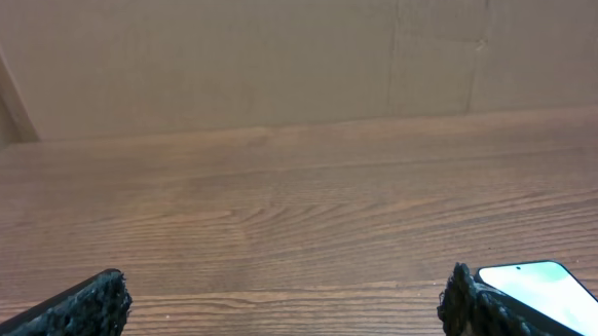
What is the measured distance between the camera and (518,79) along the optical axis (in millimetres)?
585

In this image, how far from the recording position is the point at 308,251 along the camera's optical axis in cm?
33.2

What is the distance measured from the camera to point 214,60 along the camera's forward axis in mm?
555

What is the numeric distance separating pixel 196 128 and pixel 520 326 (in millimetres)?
601

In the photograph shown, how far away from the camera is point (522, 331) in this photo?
0.069 metres

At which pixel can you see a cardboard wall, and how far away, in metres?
[269,56], 0.555 metres

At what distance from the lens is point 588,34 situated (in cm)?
55.1

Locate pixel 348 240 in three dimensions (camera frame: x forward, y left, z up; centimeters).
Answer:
(34.1, -5.1, -7.4)

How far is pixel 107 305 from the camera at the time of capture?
8.4 cm

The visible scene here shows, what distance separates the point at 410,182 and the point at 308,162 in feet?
0.469

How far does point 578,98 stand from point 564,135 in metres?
0.157

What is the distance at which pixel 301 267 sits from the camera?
31.4 centimetres

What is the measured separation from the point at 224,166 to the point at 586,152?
503mm

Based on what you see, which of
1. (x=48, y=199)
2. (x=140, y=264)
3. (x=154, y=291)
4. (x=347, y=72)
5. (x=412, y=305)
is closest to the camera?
(x=412, y=305)

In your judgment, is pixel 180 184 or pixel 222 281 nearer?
pixel 222 281

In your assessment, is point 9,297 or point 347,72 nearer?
point 9,297

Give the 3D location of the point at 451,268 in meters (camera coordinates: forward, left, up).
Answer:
(0.302, -0.138, -0.091)

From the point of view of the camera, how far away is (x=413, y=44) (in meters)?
0.553
